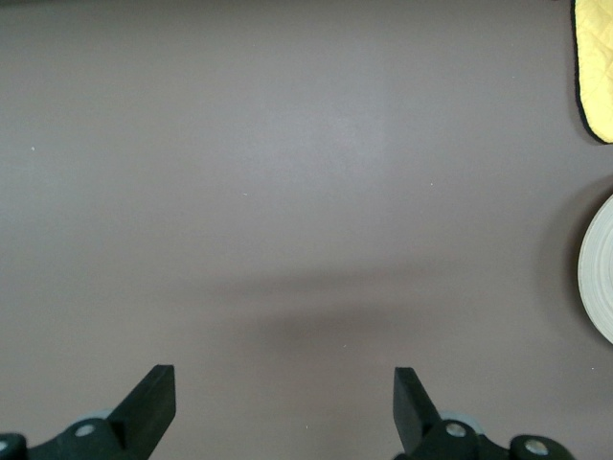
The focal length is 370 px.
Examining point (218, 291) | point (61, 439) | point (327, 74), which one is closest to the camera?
point (61, 439)

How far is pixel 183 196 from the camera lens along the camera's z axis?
56.4 cm

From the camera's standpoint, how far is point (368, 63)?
53.4 cm

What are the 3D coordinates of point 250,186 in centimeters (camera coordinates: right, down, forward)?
(-8.9, -7.2, 55.8)

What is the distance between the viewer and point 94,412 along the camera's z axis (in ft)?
1.99

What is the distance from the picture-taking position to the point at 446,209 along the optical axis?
1.809 feet

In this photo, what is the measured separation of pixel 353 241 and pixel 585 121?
14.82 inches

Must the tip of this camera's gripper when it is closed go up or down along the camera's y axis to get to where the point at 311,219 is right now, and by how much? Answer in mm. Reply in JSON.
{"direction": "up", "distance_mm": 84}

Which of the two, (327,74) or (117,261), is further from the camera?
(117,261)

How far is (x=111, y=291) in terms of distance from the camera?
584 millimetres

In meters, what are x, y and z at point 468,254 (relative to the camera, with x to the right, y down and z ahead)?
(0.240, 0.031, 0.558)

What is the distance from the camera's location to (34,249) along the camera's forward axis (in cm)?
58.2

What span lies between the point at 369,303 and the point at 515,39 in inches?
17.14

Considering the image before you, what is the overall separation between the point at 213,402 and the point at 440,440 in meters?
0.57

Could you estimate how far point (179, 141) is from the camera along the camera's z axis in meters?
0.56

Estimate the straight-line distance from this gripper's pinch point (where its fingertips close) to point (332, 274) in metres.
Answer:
0.40

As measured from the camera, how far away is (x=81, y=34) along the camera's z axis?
1.786 feet

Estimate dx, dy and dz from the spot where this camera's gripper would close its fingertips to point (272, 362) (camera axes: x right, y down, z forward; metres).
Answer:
(-0.048, 0.141, 0.422)

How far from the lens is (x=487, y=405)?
58.2 cm

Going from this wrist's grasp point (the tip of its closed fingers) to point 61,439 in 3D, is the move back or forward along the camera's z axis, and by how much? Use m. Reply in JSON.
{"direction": "back", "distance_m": 0.063}

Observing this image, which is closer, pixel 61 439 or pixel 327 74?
pixel 61 439

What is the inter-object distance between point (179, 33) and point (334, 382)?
22.80 inches

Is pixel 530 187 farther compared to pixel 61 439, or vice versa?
pixel 530 187

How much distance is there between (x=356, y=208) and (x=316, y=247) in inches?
3.31

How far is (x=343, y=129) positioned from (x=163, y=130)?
10.61 inches

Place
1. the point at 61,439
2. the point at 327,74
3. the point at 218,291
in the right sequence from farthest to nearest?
the point at 218,291
the point at 327,74
the point at 61,439

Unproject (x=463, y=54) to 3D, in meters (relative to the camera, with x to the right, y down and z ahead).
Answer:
(0.220, -0.258, 0.528)
